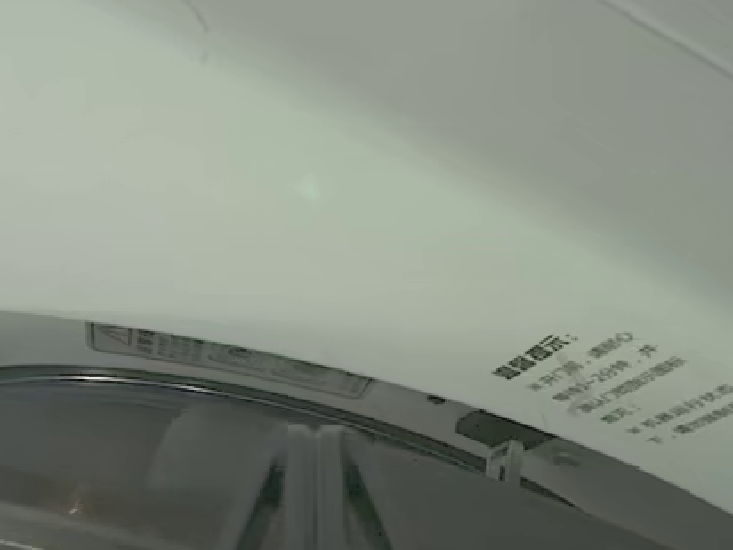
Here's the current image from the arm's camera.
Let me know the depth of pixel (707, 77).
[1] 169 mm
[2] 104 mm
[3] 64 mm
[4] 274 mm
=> [1]
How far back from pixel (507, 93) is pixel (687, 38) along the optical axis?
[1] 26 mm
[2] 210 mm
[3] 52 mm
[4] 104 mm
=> [1]
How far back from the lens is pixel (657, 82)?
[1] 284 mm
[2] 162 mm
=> [2]
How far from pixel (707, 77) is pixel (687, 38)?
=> 8 mm
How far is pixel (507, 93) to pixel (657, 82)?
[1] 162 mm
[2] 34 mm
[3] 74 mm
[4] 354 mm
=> [2]
